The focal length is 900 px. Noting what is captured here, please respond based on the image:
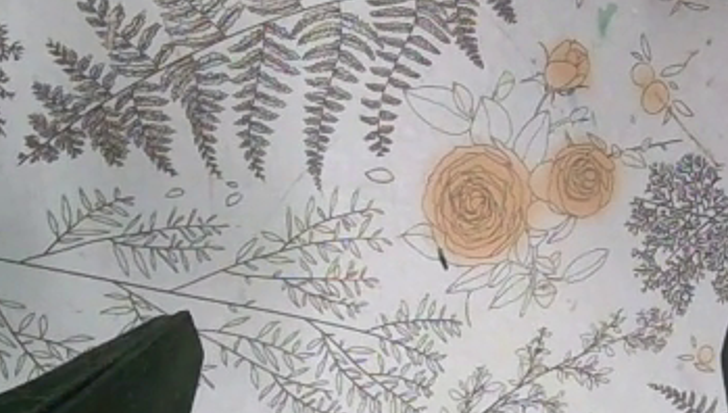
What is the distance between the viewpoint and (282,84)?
0.274 metres

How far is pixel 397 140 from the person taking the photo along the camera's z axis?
28.7 cm

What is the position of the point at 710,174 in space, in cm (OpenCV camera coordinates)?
(13.2, -1.2, 32.9)

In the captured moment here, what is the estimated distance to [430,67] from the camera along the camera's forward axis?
289 millimetres

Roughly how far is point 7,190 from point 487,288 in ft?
0.488

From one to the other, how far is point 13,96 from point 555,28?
169 mm

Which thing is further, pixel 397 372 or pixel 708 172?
pixel 708 172

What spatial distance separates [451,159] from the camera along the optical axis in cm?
29.4

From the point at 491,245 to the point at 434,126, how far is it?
45 mm

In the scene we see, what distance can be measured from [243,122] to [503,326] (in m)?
0.111

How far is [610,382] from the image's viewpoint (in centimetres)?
32.1

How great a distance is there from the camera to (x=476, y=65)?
11.58 inches

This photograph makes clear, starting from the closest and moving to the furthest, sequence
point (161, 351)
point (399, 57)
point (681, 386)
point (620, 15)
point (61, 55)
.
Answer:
1. point (161, 351)
2. point (61, 55)
3. point (399, 57)
4. point (620, 15)
5. point (681, 386)

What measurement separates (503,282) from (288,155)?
0.086 m

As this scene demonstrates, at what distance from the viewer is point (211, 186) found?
27.0cm

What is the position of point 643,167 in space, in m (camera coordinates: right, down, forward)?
(0.102, -0.014, 0.319)

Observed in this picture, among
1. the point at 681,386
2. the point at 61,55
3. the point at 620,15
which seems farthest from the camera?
the point at 681,386

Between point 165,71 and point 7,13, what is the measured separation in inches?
1.67

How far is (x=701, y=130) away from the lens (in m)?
0.326

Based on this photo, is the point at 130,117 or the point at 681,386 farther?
the point at 681,386

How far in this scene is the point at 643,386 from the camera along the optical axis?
1.070 ft

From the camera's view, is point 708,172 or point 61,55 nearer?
point 61,55

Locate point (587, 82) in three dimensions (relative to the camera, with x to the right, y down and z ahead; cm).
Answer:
(7.8, -4.3, 30.8)
